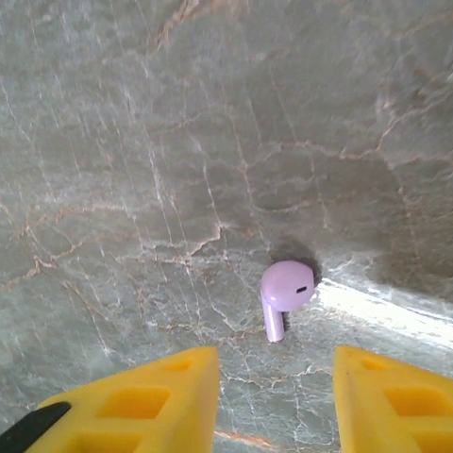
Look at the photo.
Q: Which way and how far, on each of its three axes, should the hand travel to reach the lavender earbud? (in mm) Answer in a sentence.
A: Go 4 mm right, 9 mm up and 23 mm forward.
